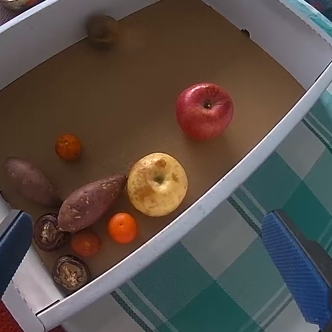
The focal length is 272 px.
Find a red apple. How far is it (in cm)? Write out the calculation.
Location: (204, 111)
Edges: (202, 82), (207, 140)
Apparent span = √((207 − 202)² + (140 − 82)²) = 58 px
Physical span ≈ 6.7 cm
Depth = focal length × physical span ÷ apparent span = 272 × 6.7 ÷ 58 = 31.4 cm
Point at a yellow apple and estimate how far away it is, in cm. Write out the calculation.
Location: (157, 189)
Edges: (140, 212), (173, 157)
Apparent span = √((173 − 140)² + (212 − 157)²) = 64 px
Physical span ≈ 6.5 cm
Depth = focal length × physical span ÷ apparent span = 272 × 6.5 ÷ 64 = 27.6 cm
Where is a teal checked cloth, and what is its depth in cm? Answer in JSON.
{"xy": [316, 210], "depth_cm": 30.8}
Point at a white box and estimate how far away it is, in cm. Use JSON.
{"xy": [269, 147], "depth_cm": 23.5}
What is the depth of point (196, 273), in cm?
27.9
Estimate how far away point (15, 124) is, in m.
0.34
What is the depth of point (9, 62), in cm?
33.2
